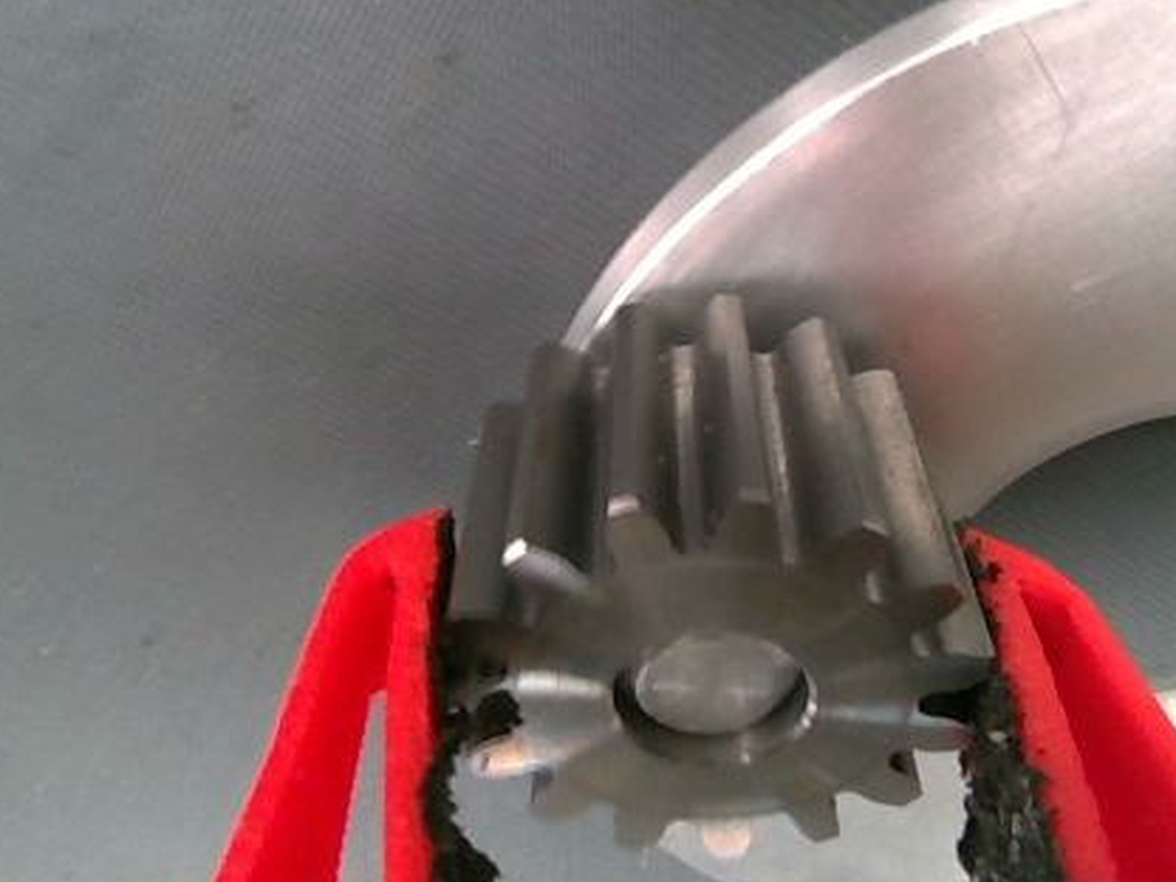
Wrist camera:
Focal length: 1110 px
<question>Planning a pinch grasp: is the smaller gear narrower than the 5.2 cm finger gap?</question>
<answer>yes</answer>
